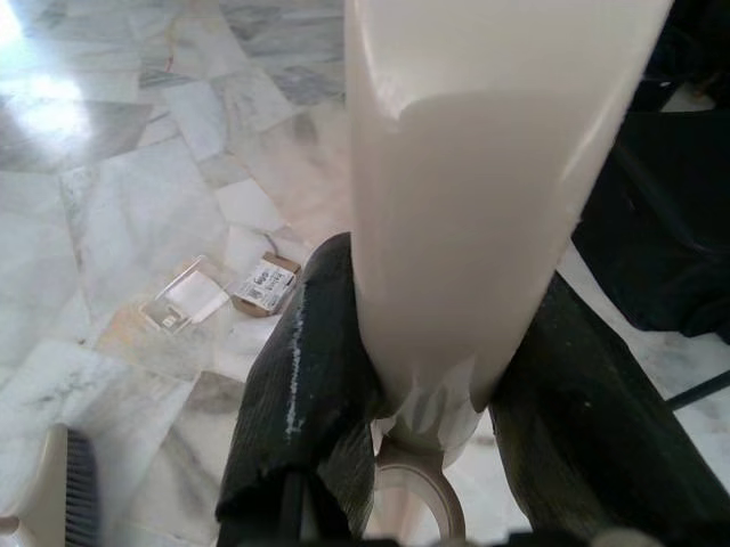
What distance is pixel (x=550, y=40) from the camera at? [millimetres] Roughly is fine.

61 mm

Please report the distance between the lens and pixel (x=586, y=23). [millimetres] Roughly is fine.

59 mm

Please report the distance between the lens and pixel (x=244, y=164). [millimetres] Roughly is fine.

1158 mm

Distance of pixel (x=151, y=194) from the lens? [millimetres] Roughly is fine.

1089 mm

